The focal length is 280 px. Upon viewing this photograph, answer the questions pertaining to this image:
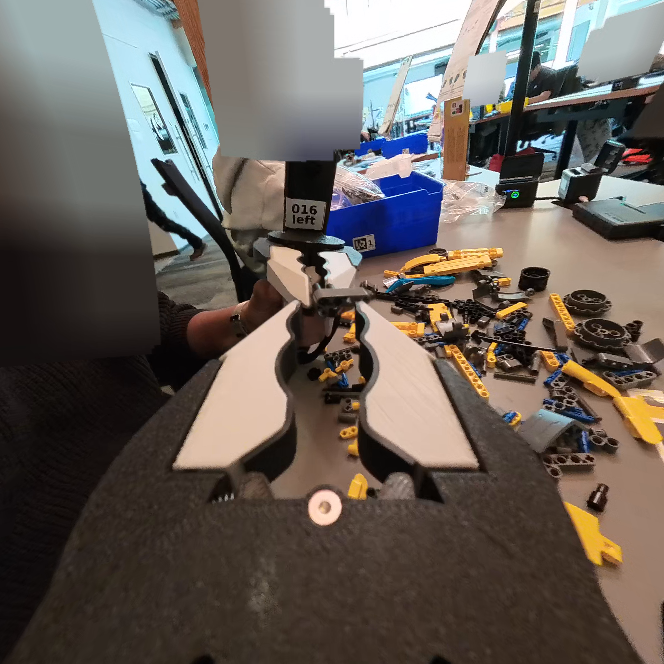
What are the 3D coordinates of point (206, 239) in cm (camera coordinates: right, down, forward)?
(-194.4, -143.8, 433.1)

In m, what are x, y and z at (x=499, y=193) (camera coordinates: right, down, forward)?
(0.357, -0.296, 0.595)

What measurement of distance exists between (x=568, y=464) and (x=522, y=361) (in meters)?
0.10

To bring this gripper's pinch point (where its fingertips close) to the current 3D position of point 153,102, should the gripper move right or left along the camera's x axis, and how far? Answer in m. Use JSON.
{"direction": "left", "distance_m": 2.422}

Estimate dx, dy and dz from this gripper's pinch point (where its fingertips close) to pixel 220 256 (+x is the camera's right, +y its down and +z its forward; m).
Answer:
(-1.384, -0.931, 3.316)

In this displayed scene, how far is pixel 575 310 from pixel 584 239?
0.22 meters

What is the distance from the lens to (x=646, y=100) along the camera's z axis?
1.54m

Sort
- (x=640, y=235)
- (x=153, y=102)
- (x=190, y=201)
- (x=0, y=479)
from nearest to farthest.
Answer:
(x=0, y=479), (x=640, y=235), (x=190, y=201), (x=153, y=102)

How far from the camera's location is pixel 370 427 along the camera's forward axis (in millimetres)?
72

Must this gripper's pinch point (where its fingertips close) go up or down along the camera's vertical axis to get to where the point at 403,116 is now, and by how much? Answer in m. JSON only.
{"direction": "up", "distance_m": 3.833}

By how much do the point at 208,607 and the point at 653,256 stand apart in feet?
1.80

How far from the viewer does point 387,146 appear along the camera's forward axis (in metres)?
1.84

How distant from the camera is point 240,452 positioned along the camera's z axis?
0.07 m

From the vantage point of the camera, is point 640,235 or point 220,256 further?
point 220,256

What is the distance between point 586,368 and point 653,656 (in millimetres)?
179

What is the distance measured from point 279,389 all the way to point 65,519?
0.843 ft

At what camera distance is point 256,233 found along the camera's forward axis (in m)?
0.98

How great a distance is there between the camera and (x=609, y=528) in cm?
15.7

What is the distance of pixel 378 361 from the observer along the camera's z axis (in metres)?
0.10

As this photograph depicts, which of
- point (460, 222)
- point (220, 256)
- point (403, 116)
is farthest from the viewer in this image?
point (403, 116)

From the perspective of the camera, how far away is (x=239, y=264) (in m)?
1.14

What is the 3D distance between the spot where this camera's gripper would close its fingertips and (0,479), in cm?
25.2

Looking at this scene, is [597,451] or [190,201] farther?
[190,201]

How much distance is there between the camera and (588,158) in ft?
8.79

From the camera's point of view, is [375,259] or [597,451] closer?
[597,451]

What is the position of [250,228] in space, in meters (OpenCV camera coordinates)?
(-0.275, -0.353, 0.945)

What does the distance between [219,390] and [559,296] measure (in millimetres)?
396
